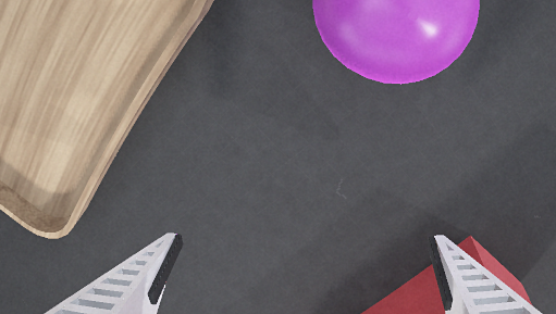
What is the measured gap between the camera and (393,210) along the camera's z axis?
159mm

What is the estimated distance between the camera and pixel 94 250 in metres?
0.182

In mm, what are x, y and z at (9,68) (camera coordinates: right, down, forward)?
(-102, -31, 140)

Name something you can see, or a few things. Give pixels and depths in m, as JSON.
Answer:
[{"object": "tray", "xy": [33, 29], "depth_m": 0.133}, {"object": "ball", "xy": [395, 1], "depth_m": 0.084}]

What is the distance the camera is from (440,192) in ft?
0.505

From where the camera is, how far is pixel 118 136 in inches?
5.40

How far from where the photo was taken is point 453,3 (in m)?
0.084

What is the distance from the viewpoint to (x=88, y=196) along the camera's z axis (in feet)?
0.493

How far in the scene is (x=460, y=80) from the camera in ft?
0.437

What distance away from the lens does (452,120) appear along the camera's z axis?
0.140m

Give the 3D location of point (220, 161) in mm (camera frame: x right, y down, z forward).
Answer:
(-21, 2, 155)
